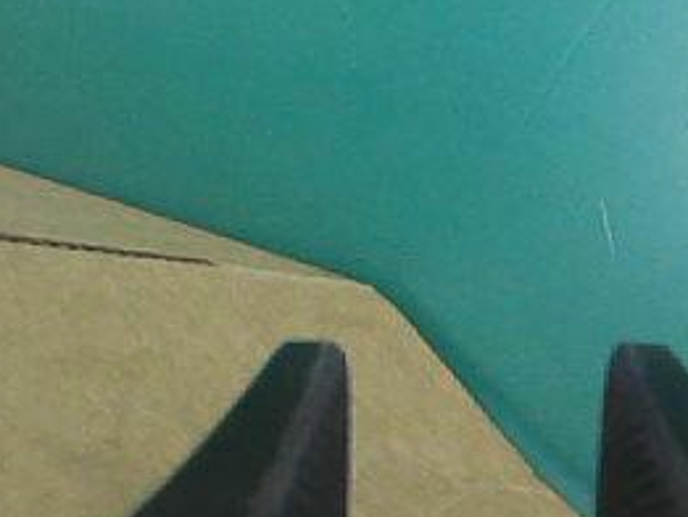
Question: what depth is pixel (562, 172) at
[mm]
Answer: In this image, the depth of pixel (562, 172) is roughly 275 mm.

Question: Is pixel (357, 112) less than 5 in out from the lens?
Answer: No.

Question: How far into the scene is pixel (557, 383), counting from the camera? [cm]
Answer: The estimated depth of pixel (557, 383) from the camera is 27.9 cm.

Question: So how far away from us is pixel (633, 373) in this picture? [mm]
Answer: Pixel (633, 373) sits 111 mm from the camera.

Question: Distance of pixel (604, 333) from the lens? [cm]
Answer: Pixel (604, 333) sits 27.3 cm from the camera.

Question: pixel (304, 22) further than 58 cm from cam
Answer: No.

